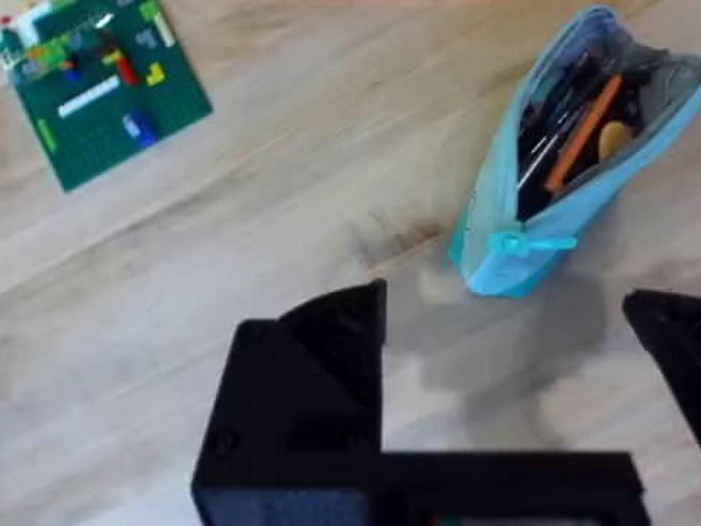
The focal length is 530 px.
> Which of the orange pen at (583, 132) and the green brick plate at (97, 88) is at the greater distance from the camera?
the green brick plate
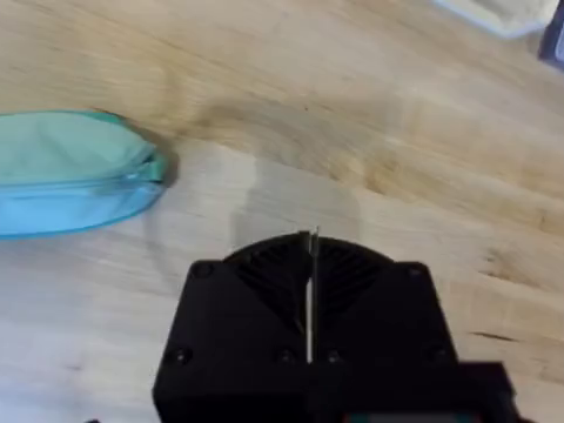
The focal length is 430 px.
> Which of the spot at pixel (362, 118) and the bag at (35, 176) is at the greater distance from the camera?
the spot at pixel (362, 118)
